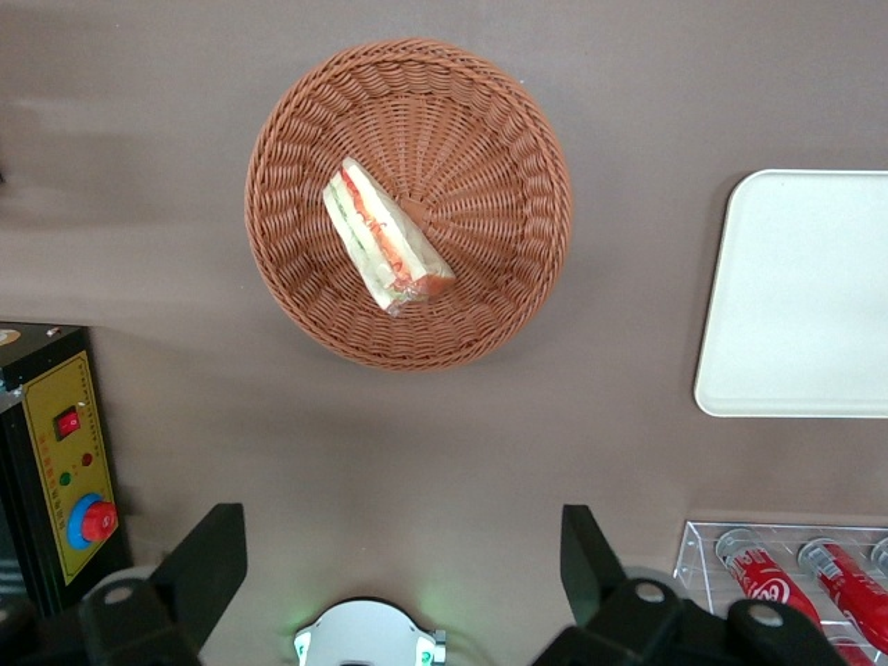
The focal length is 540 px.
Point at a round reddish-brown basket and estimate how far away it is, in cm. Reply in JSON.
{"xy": [512, 110], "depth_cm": 45.5}
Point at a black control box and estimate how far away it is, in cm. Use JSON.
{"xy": [57, 471], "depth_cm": 53.8}
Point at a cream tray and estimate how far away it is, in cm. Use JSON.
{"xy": [804, 290], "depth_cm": 55.7}
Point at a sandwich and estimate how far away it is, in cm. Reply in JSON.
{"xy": [385, 240], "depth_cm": 44.5}
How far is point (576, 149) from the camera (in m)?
0.513
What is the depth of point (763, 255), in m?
0.545
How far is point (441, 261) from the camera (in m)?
0.489
